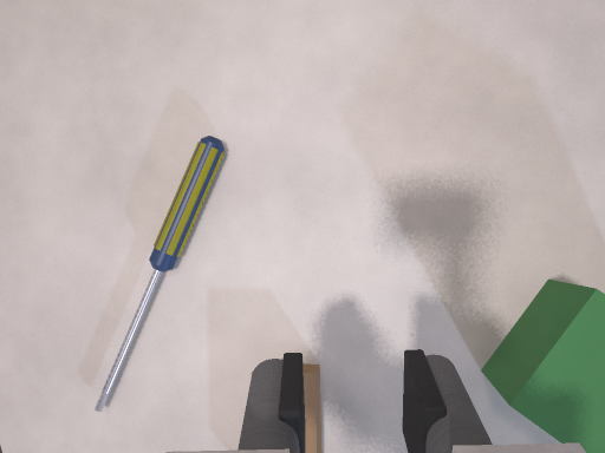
How far away does the point at column 128, row 106 sit from the point where this was shot, in inches? -> About 10.6 in
In three-dimensional space, how far apart are the point at column 66, row 242 and the screwdriver @ column 173, row 235, in inches? -> About 2.6 in
Which has more distance from the camera: the screwdriver @ column 173, row 235 or the block @ column 557, row 365? -> The screwdriver
Tell me the distance from the viewpoint to the point at column 469, row 209. (Unit: inches) -> About 9.5 in
